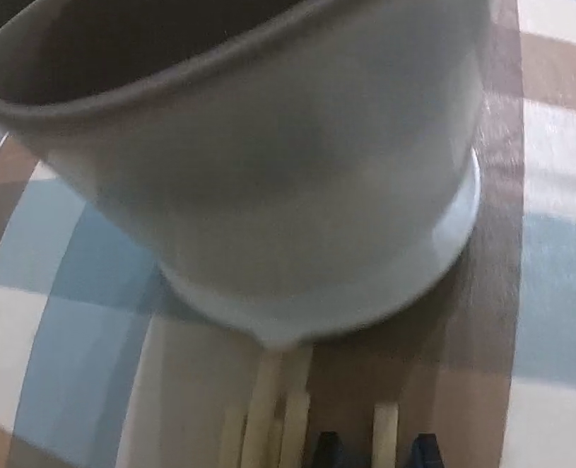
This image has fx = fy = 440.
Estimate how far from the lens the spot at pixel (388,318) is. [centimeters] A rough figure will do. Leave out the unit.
13
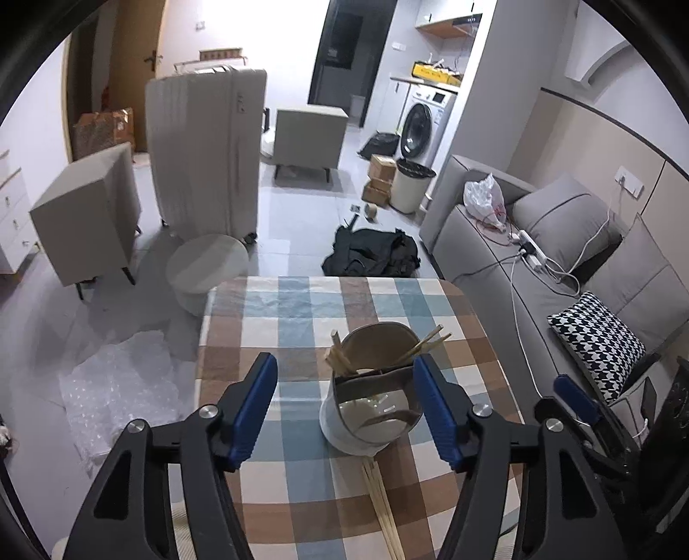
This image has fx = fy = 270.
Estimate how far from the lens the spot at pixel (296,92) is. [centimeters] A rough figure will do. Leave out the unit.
202
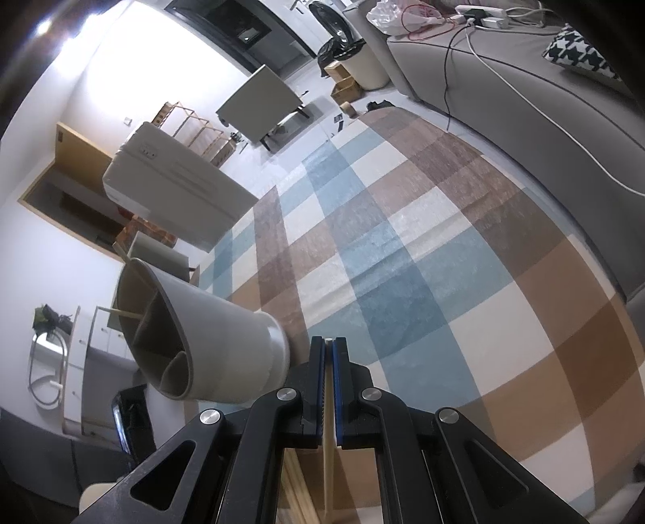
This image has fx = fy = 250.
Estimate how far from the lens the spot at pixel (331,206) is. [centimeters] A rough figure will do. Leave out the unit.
31
